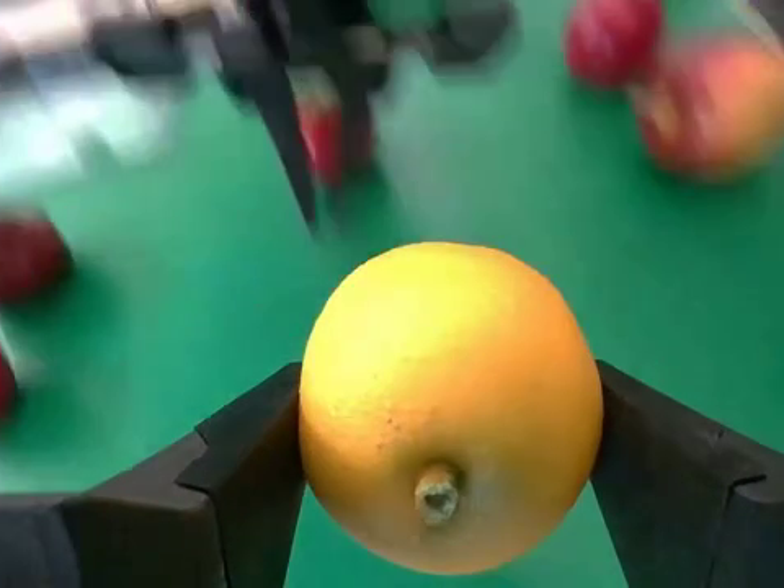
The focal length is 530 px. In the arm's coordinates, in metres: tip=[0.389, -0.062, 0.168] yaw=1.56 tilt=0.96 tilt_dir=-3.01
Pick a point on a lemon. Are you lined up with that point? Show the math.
Lemon: at (449, 405)
Spot straight below the gripper: (446, 391)
Offset right in the picture ≈ 0.003 m
Offset up in the picture ≈ -0.016 m
Picture right, in the arm's axes = (cos(yaw), sin(yaw)) = (cos(1.56), sin(1.56)) = (0.011, 1.000)
Picture up, in the arm's axes = (-sin(yaw), cos(yaw)) = (-1.000, 0.011)
Move = offset right × picture right + offset up × picture up = 0.003 × (0.011, 1.000) + (-0.016) × (-1.000, 0.011) = (0.016, 0.003) m
New position = tip + move = (0.389, -0.062) + (0.016, 0.003) = (0.405, -0.059) m
Length of the move = √(0.016² + 0.003²) = 0.016 m
Lined up (within 0.02 m)? 0.016 < 0.02, so yes
